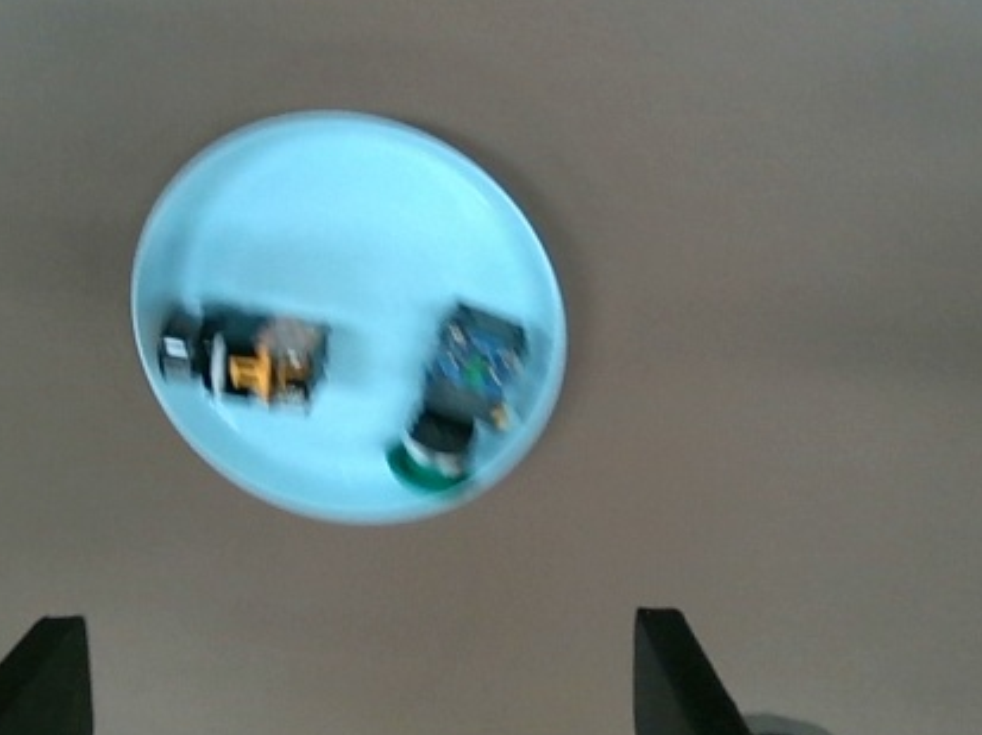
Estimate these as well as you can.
**Question:** Sideways and up-down adjustment to point the claw at the light blue plate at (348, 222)?
**Answer:** left: 2.3 centimetres, then up: 6.7 centimetres

**Question:** Along the gripper's pointing direction, would the light blue plate lie beyond a 60 centimetres advance? Reply YES or NO.
**Answer:** NO

